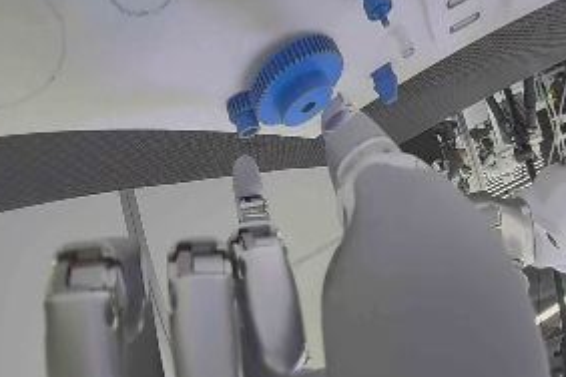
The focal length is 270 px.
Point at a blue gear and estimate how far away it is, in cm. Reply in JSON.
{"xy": [296, 83], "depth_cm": 15.6}
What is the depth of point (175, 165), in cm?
24.1
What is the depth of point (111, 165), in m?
0.178
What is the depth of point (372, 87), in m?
0.256
